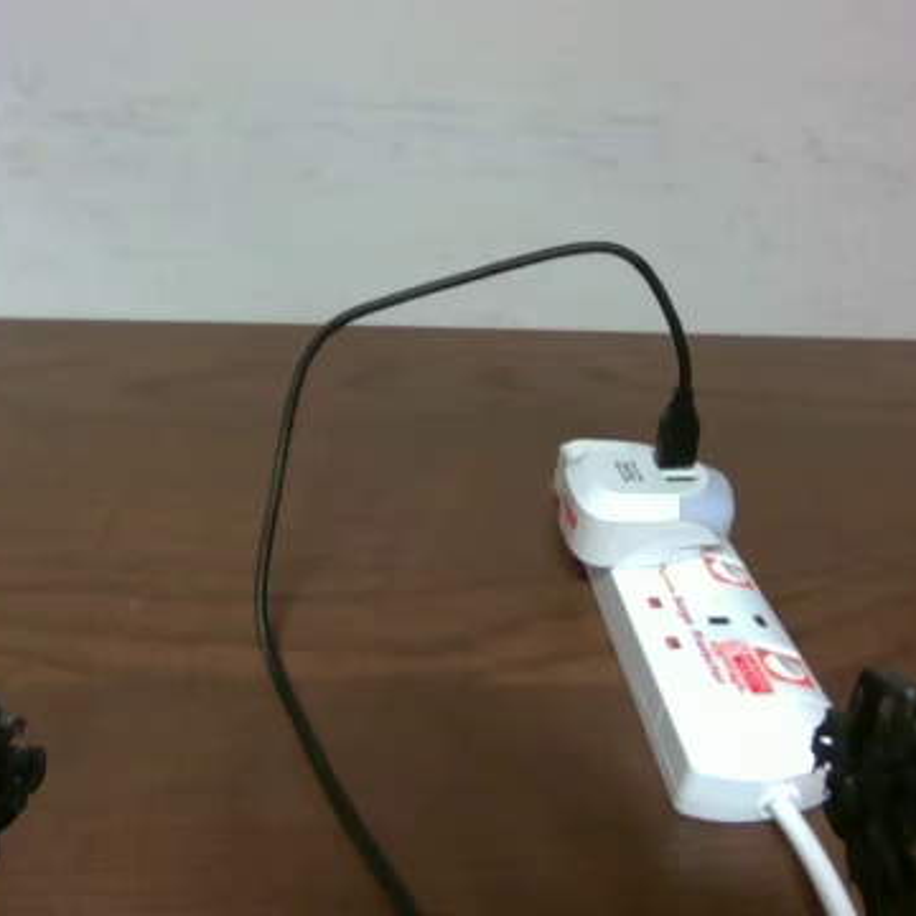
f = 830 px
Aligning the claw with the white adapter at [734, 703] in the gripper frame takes 11.2 centimeters right and 12.6 centimeters down.
